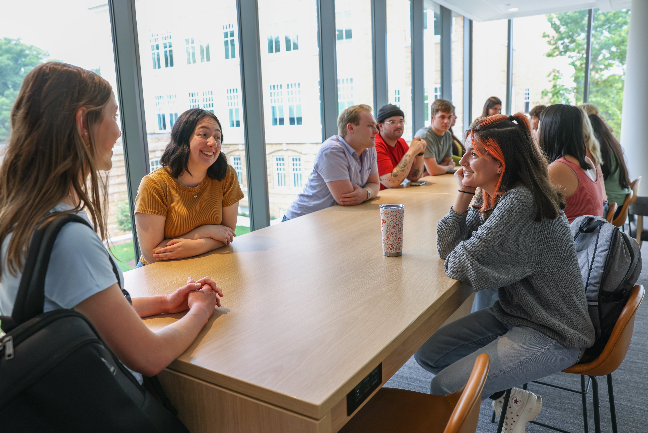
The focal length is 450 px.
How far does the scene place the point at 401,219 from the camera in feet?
5.16

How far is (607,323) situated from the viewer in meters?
1.40

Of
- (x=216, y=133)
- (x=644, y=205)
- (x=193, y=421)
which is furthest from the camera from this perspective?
(x=644, y=205)

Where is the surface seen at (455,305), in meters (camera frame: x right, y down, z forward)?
(0.40, 0.27, 1.36)

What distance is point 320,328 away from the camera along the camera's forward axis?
105 cm

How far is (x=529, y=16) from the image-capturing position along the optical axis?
25.3 feet

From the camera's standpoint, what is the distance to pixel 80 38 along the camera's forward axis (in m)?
2.36

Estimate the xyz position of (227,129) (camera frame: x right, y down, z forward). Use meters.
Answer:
(-0.75, -0.67, 3.47)

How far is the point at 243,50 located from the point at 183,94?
634mm

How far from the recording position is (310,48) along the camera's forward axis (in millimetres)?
4066

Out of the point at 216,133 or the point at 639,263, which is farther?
the point at 216,133

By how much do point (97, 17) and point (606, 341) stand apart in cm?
278

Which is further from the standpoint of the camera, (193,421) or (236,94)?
(236,94)

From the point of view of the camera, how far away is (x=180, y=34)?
9.94 feet

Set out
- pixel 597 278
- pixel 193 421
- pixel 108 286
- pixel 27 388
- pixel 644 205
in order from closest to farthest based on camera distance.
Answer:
pixel 27 388
pixel 108 286
pixel 193 421
pixel 597 278
pixel 644 205

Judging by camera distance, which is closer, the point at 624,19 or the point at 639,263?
the point at 639,263

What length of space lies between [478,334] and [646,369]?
1.34 m

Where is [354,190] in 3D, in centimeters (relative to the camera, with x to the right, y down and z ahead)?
(19, -16, 269)

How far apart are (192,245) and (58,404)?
1002 mm

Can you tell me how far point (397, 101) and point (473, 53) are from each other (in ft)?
10.2

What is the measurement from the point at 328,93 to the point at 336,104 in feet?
0.43

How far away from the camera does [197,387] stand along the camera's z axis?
92 cm

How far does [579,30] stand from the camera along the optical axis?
24.1ft
